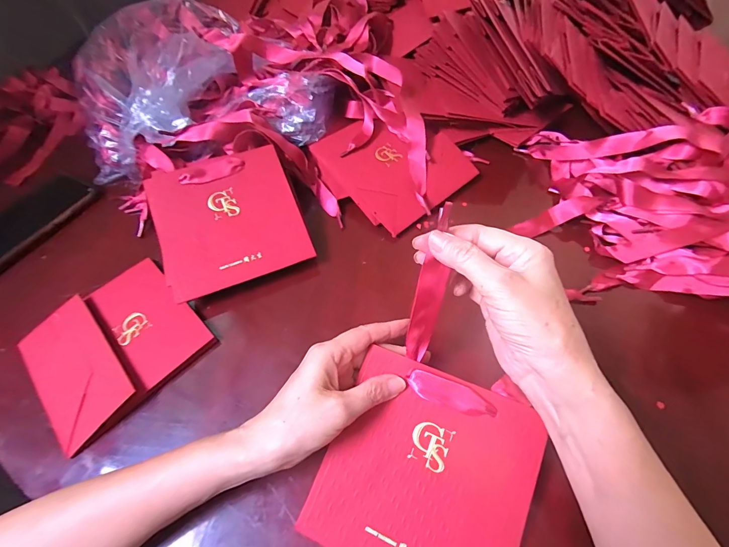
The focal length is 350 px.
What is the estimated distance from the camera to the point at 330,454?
10.26 inches

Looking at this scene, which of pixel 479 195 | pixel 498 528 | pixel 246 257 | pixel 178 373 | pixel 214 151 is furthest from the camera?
pixel 479 195

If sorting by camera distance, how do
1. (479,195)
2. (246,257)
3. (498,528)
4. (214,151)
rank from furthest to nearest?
(479,195) → (214,151) → (246,257) → (498,528)

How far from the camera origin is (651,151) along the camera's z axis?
37.3 centimetres

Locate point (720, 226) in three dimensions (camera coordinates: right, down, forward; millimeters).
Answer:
(336, -44, 330)

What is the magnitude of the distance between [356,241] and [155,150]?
0.240 meters

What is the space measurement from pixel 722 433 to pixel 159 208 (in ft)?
1.752

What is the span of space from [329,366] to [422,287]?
0.285ft

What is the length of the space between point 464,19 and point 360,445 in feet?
1.647

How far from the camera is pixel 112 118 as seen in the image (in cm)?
45.9

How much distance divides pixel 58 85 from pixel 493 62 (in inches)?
26.35

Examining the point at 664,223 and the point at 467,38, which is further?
the point at 467,38

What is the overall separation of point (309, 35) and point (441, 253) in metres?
0.418

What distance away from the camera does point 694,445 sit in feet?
0.890

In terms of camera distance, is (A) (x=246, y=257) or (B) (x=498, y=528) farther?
(A) (x=246, y=257)

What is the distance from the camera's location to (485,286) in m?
0.207

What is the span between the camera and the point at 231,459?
0.731ft

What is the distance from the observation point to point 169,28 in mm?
507

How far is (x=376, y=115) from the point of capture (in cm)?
44.3

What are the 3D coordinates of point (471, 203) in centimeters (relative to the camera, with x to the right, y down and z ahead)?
(15.8, -10.3, 51.6)

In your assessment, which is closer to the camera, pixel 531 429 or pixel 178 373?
pixel 531 429

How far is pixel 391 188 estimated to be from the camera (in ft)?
1.336

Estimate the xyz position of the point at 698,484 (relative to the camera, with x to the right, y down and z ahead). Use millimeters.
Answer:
(244, 154, 256)
